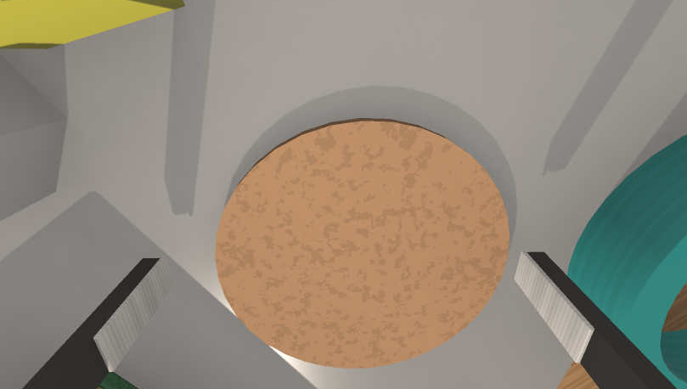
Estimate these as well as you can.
depth reading for pixel 217,178: 9.2cm
pixel 106,213–the coaster located at 362,243 distance: 7.5cm
true distance pixel 346,367 to pixel 217,178: 8.2cm
est. distance pixel 7,351 to pixel 577,129: 19.8cm
estimated depth of the coaster located at 362,243: 9.9cm
lens-to-pixel 346,367 distance: 12.0cm
